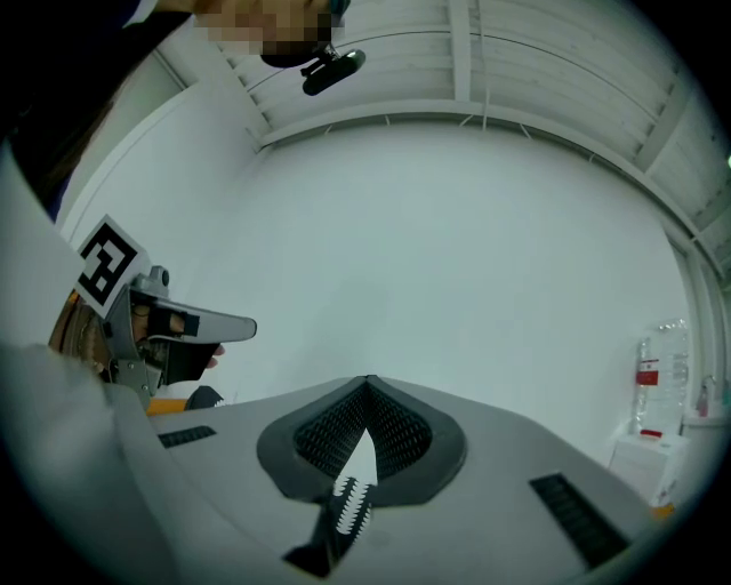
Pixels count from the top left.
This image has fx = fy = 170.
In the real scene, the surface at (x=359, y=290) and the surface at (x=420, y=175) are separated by 0.709 m, point to point.
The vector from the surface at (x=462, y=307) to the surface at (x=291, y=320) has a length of 0.624 m.
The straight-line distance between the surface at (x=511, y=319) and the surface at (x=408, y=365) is 0.373 m.
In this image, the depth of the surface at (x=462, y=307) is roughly 0.524 m.
